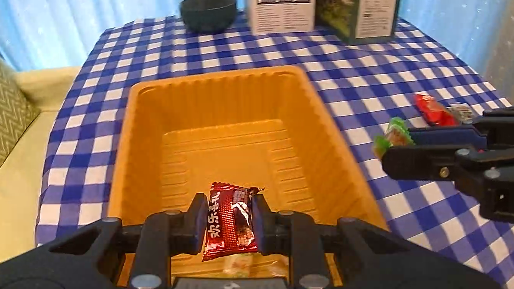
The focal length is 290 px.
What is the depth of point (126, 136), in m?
0.274
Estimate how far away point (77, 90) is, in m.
0.457
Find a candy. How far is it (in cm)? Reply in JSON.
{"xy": [391, 138], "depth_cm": 14.5}
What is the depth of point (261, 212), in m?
0.127
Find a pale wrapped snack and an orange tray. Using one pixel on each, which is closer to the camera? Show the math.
Pale wrapped snack: at (238, 265), depth ~ 23.4 cm
Orange tray: at (146, 133), depth ~ 31.3 cm
Compare the depths: 23.4 < 31.3
Closer to the camera: pale wrapped snack
